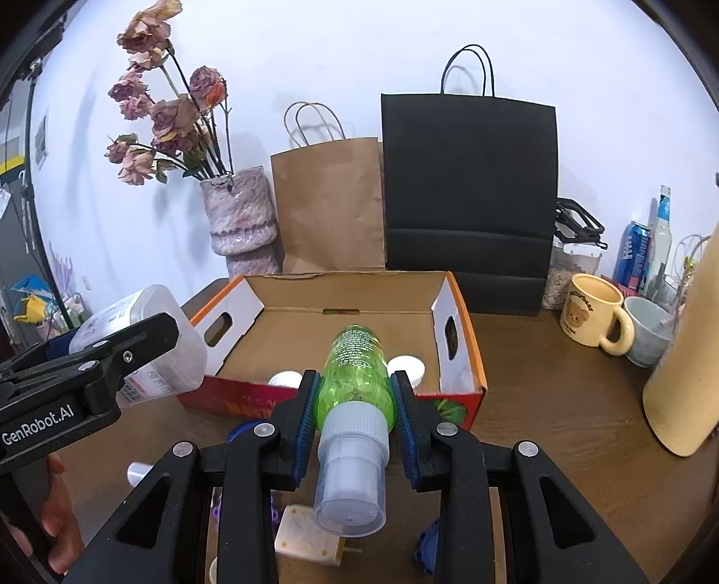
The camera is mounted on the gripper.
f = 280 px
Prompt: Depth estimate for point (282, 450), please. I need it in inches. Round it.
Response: 3 inches

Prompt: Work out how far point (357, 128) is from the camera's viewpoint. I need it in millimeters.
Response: 409 millimeters

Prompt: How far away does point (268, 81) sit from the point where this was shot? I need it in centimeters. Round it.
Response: 38 centimeters

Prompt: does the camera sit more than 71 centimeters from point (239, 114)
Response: no

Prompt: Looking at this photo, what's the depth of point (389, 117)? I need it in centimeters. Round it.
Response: 31 centimeters

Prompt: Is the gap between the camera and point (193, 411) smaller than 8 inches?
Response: no

